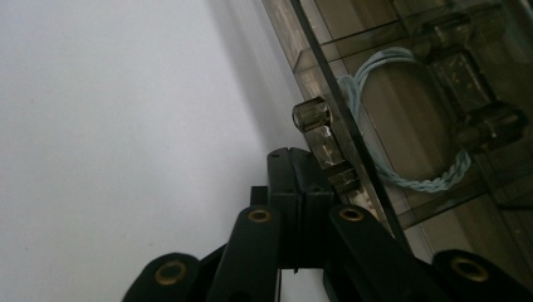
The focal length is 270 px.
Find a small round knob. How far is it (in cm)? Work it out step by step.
Location: (312, 115)
Edge pixels: (293, 119), (328, 109)
Span in the image = √((328 - 293)² + (119 - 109)²) = 36 px
Actual span ≈ 1.2 cm
Depth = focal length × actual span / span in the image = 270 × 1.2 / 36 = 9.0 cm
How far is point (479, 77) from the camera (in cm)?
6.7
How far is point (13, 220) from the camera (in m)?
0.103
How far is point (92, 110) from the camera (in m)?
0.112
